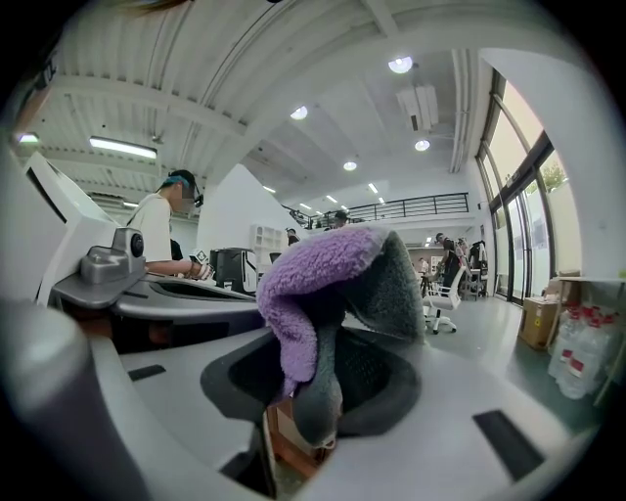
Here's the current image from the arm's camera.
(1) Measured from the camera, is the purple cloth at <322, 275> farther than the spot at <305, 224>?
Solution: No
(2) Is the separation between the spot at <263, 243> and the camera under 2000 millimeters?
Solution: No
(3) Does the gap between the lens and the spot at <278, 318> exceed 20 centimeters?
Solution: No
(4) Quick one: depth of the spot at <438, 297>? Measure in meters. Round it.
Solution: Around 1.51 meters.
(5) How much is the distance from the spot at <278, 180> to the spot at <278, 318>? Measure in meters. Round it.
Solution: Around 6.86 meters.
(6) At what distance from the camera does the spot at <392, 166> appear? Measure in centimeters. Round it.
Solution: I'd estimate 465 centimeters.
